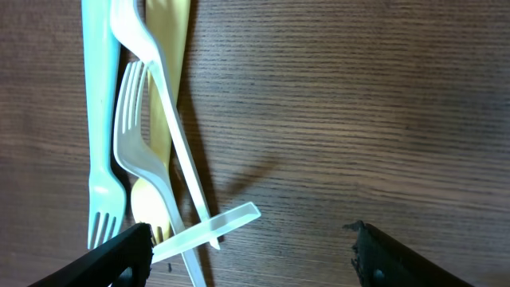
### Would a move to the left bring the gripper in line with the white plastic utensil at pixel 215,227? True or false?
True.

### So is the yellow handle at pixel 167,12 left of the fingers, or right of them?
left

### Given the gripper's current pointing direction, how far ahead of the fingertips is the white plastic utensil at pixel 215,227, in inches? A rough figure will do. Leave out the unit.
1

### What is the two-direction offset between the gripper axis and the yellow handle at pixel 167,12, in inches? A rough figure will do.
left 2; up 3

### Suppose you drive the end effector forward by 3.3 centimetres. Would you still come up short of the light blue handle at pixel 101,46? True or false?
True.

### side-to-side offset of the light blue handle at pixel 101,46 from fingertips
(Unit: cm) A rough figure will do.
left 8

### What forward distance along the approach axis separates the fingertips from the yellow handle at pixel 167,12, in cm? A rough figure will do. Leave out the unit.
7

